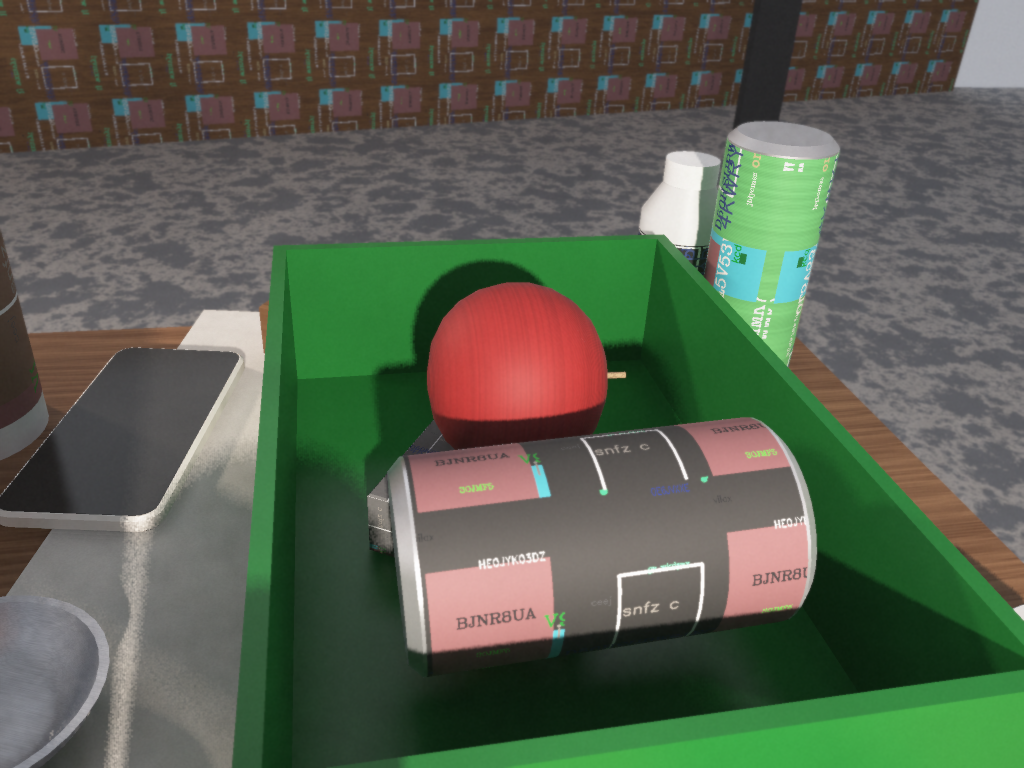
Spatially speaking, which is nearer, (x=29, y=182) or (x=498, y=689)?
(x=498, y=689)

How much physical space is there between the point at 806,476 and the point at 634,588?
11.0 cm

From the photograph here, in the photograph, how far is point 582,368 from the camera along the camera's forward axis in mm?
315

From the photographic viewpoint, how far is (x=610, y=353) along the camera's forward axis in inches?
19.38

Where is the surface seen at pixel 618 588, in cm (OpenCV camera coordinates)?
(3.0, 5.7, 24.8)

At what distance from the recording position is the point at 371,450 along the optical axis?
0.410 m

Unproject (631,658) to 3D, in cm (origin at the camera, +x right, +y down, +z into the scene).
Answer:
(4.2, 9.6, 31.0)

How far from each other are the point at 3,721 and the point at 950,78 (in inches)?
229.99

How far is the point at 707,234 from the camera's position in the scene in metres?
0.492

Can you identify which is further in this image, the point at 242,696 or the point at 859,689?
the point at 859,689

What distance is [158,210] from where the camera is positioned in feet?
9.474

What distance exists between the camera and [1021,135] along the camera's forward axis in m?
4.318

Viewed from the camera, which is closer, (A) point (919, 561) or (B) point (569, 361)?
(A) point (919, 561)

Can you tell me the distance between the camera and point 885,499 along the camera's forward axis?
28.0 cm

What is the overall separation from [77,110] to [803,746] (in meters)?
3.760

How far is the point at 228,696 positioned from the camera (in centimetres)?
29.2

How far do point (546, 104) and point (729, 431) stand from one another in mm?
4092
